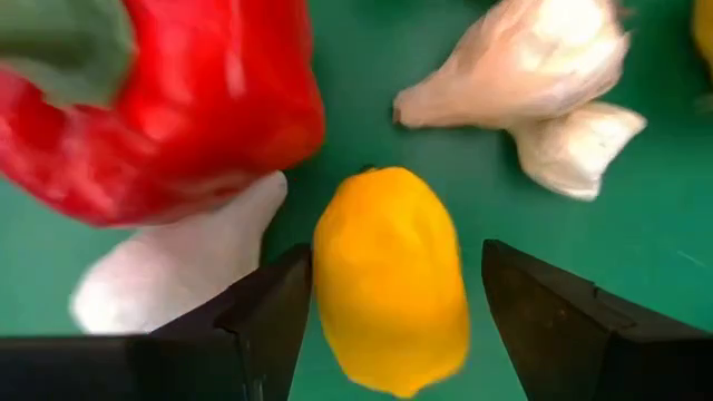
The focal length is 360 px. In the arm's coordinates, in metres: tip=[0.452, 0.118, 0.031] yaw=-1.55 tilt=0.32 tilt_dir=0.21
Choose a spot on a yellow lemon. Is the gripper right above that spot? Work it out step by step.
Yellow lemon: at (390, 289)
Where the gripper would land: (390, 261)
Error right in the image ≈ 0.000 m
Error up in the image ≈ -0.003 m
Image right, in the arm's axes = (cos(yaw), sin(yaw)) = (cos(-1.55), sin(-1.55)) = (0.021, -1.000)
Image up, in the arm's axes = (-sin(yaw), cos(yaw)) = (1.000, 0.021)
Move = error right * image right + error up * image up = 0.000 * (0.021, -1.000) + (-0.003) * (1.000, 0.021) = (-0.003, 0.000) m
Target = tip + move = (0.452, 0.118) + (-0.003, 0.000) = (0.449, 0.118) m
Length of the move = sqrt((-0.003)^2 + 0.000^2) = 0.003 m
Lined up (within 0.02 m)? 0.003 < 0.02, so yes
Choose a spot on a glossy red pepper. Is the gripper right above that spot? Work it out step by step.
Glossy red pepper: at (212, 123)
Where the gripper would land: (390, 261)
Error right in the image ≈ -0.032 m
Error up in the image ≈ 0.034 m
Image right, in the arm's axes = (cos(yaw), sin(yaw)) = (cos(-1.55), sin(-1.55)) = (0.021, -1.000)
Image up, in the arm's axes = (-sin(yaw), cos(yaw)) = (1.000, 0.021)
Move = error right * image right + error up * image up = -0.032 * (0.021, -1.000) + 0.034 * (1.000, 0.021) = (0.033, 0.033) m
Target = tip + move = (0.452, 0.118) + (0.033, 0.033) = (0.485, 0.151) m
Length of the move = sqrt(0.033^2 + 0.033^2) = 0.047 m
Lined up (within 0.02 m)? 0.047 >= 0.02, so no
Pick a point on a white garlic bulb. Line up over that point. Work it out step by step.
White garlic bulb: at (570, 145)
Where the gripper would land: (390, 261)
Error right in the image ≈ 0.054 m
Error up in the image ≈ 0.035 m
Image right, in the arm's axes = (cos(yaw), sin(yaw)) = (cos(-1.55), sin(-1.55)) = (0.021, -1.000)
Image up, in the arm's axes = (-sin(yaw), cos(yaw)) = (1.000, 0.021)
Move = error right * image right + error up * image up = 0.054 * (0.021, -1.000) + 0.035 * (1.000, 0.021) = (0.036, -0.053) m
Target = tip + move = (0.452, 0.118) + (0.036, -0.053) = (0.488, 0.065) m
Length of the move = sqrt(0.036^2 + (-0.053)^2) = 0.064 m
Lined up already (within 0.02 m)? 0.064 >= 0.02, so no
